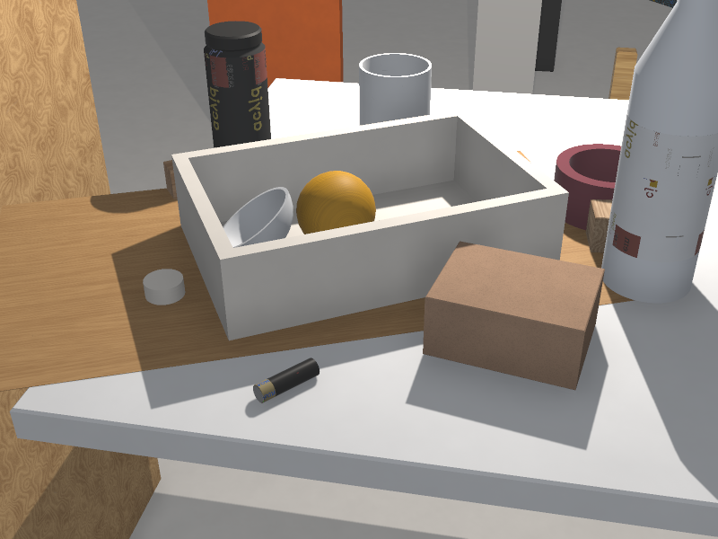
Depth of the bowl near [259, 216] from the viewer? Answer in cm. 81.4 cm
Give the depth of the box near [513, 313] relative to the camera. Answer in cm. 62.4 cm
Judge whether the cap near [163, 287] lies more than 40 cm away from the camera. Yes
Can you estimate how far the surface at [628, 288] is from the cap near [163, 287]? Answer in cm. 38.9 cm
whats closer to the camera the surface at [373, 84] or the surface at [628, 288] The surface at [628, 288]
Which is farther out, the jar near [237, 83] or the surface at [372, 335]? The jar near [237, 83]
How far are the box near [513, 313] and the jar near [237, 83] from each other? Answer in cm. 41.4 cm
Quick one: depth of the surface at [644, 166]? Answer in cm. 67.5 cm
